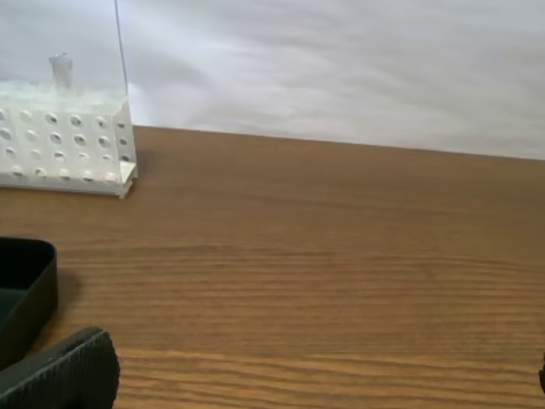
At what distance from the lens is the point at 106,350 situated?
9.5cm

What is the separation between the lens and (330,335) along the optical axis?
1.055 ft

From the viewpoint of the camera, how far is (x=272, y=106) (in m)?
0.61

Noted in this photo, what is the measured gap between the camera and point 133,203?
466 mm

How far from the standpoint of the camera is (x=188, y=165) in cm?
54.0

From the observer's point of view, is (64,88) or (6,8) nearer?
(64,88)

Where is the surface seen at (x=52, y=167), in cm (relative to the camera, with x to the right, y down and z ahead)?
(-21.3, -3.6, 46.4)

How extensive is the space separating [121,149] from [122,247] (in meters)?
0.11

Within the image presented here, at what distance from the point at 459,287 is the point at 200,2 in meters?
0.44

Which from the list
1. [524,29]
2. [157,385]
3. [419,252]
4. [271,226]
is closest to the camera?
[157,385]

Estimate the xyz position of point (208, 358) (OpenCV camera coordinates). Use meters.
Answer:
(-0.042, 0.104, 0.301)

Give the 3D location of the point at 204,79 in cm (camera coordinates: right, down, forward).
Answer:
(-8.6, -16.3, 60.0)

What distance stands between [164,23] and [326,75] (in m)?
0.21

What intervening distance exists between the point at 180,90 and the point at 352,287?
0.38m

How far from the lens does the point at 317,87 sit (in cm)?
59.3

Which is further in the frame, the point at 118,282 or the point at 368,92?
the point at 368,92

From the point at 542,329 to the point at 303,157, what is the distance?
344mm

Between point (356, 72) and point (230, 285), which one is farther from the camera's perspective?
point (356, 72)

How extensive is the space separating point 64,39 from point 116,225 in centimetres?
29.3

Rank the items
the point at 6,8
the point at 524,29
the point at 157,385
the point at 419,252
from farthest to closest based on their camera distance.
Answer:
the point at 6,8 → the point at 524,29 → the point at 419,252 → the point at 157,385

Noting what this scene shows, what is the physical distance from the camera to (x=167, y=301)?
0.35m

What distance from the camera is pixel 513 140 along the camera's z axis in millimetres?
606

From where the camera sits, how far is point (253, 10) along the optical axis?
1.810 feet
